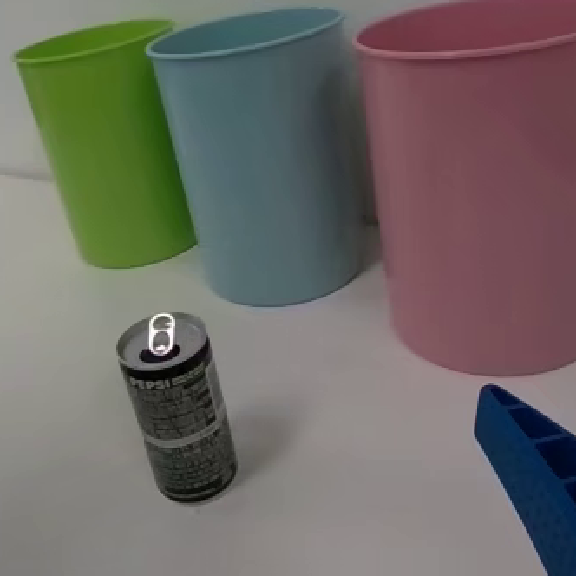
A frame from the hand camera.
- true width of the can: 2 inches
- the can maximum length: 5 inches
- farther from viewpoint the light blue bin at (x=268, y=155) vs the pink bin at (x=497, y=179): the light blue bin
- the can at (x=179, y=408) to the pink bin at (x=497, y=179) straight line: 9 inches
